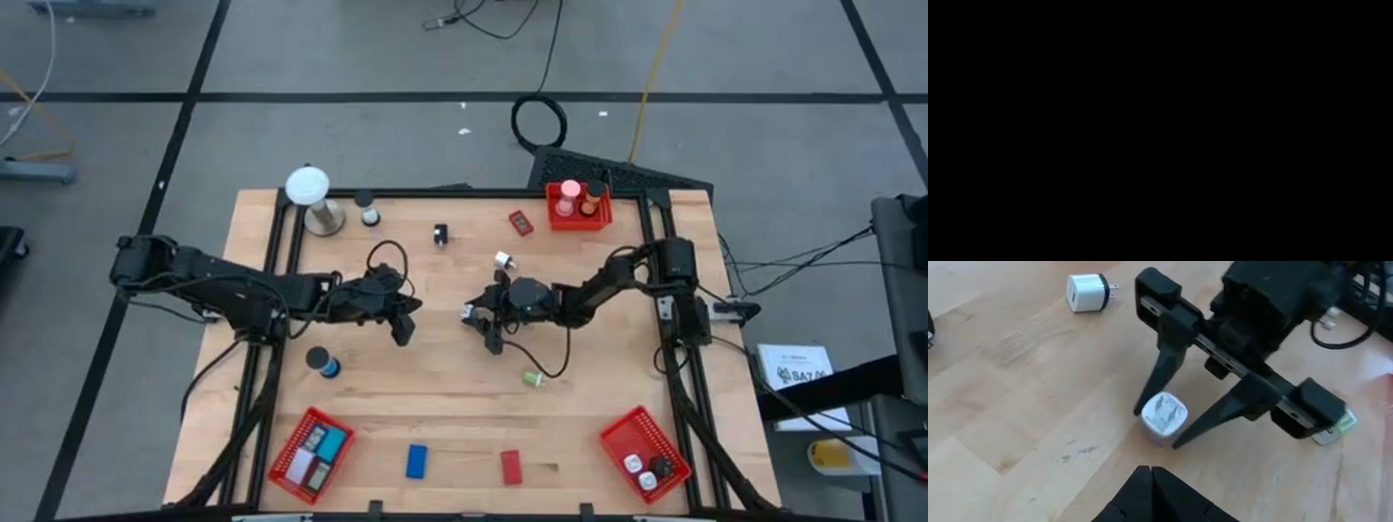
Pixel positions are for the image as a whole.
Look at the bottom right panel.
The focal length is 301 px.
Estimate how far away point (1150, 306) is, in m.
0.246
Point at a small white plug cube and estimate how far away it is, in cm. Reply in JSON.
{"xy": [1164, 420], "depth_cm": 22.2}
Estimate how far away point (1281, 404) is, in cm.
21.8
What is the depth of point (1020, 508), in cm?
19.4
